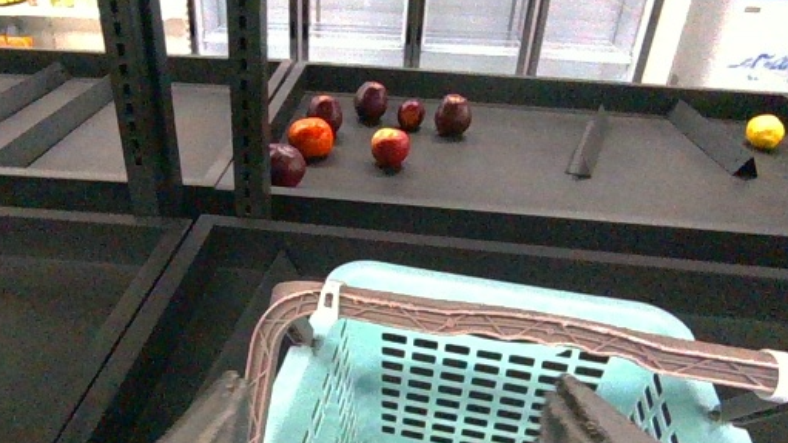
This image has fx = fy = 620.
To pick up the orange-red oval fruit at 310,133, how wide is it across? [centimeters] 8.4 cm
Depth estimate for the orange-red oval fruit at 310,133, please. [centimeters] 118.1 cm
